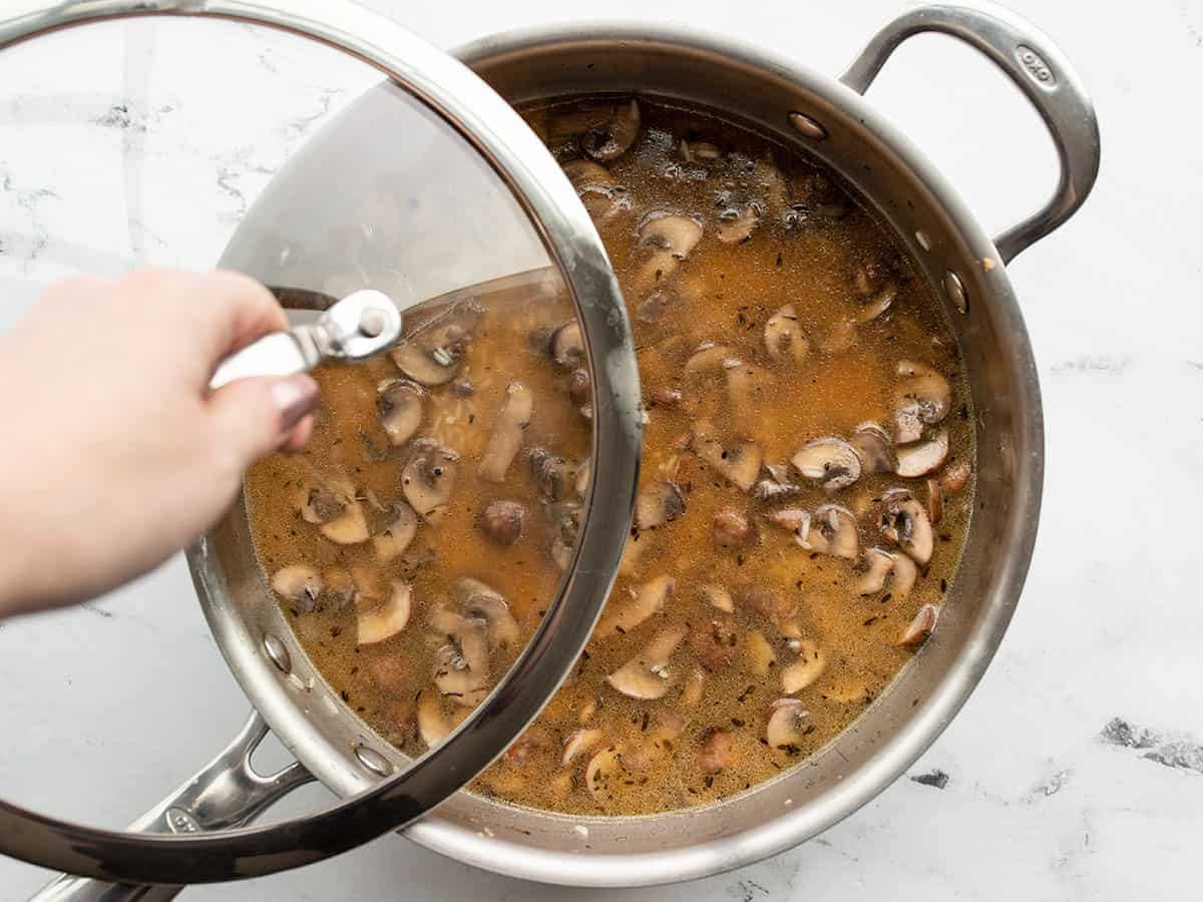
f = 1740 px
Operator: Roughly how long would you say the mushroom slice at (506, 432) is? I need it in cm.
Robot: Approx. 3.6 cm.
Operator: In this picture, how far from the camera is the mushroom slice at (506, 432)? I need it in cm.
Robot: Approx. 61.2 cm.
